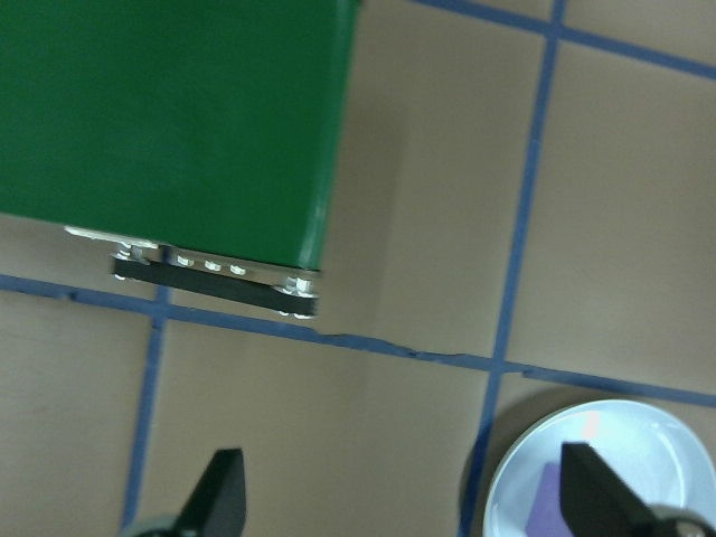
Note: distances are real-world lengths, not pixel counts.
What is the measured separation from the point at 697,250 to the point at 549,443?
0.186m

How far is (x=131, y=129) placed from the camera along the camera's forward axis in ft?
0.908

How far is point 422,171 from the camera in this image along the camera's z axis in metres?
0.366

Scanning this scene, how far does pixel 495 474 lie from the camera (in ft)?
1.254

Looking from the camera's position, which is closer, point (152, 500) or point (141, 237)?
point (141, 237)

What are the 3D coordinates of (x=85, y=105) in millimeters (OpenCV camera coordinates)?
(-147, -86, 273)

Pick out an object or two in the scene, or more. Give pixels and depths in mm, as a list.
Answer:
- green conveyor belt (168, 113): 279 mm
- pale plate (627, 446): 397 mm

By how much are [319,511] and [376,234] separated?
206 millimetres

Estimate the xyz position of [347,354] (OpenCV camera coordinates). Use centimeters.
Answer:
(-1.1, 6.2, 36.9)

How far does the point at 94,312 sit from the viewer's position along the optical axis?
347 mm

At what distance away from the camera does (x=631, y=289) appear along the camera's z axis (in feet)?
1.285

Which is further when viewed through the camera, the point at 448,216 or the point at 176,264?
the point at 448,216

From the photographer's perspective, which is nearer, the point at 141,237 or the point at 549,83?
the point at 141,237

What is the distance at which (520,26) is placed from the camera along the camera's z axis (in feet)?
1.200

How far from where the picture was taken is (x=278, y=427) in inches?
14.49

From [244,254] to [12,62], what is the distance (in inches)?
6.09

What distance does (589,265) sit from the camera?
0.386 m

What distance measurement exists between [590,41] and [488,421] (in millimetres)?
287
